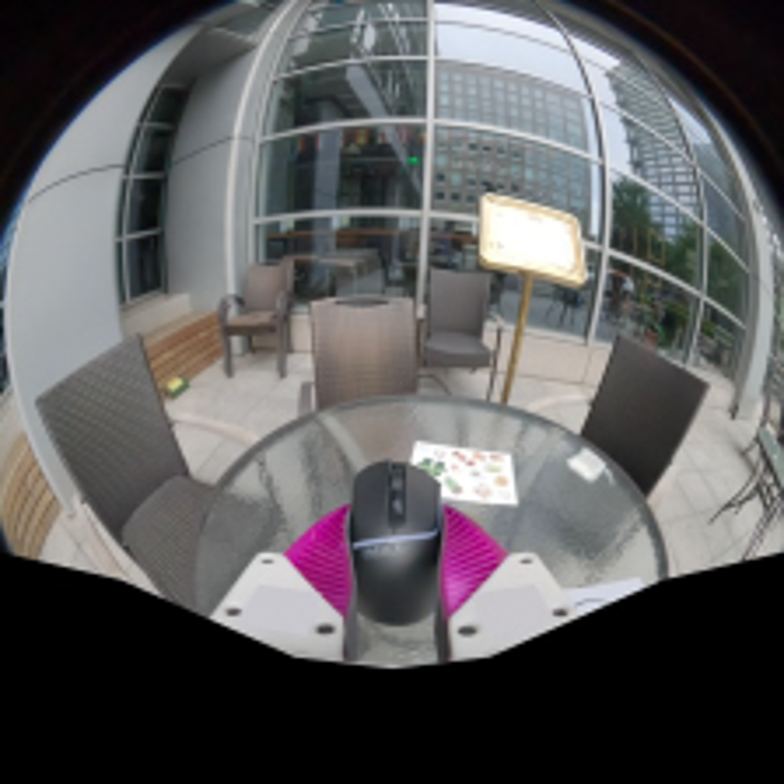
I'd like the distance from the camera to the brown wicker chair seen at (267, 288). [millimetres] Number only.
2700
